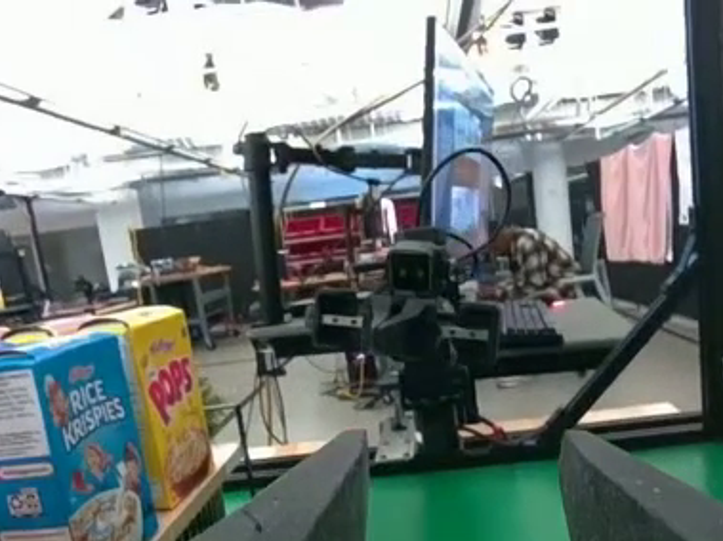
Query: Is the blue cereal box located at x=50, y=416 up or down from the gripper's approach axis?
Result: down
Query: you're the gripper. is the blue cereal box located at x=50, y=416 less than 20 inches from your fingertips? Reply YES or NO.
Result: YES
